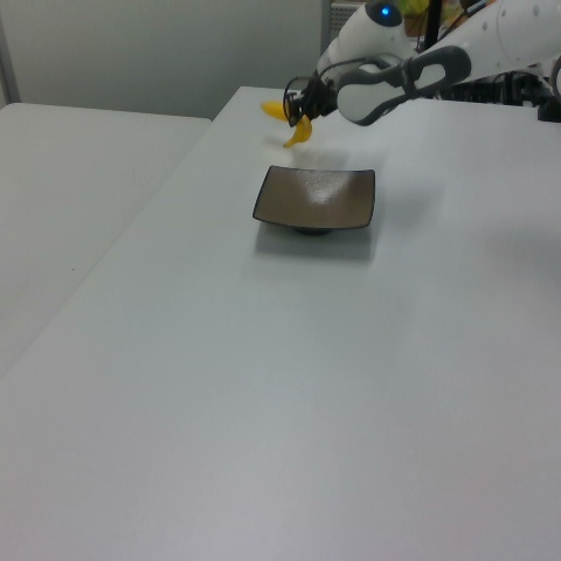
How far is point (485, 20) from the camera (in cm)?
107.4
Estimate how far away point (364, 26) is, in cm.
124.7
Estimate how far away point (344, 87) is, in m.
1.247
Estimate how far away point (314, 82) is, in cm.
141.7
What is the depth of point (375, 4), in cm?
125.3
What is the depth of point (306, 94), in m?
1.449
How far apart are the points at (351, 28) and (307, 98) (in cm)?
20.6
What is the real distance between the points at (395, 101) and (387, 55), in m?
0.122
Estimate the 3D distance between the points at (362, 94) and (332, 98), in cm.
20.6
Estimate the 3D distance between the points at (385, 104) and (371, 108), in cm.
2.6
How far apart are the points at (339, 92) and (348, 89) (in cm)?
2.4
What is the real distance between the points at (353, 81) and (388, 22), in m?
0.119
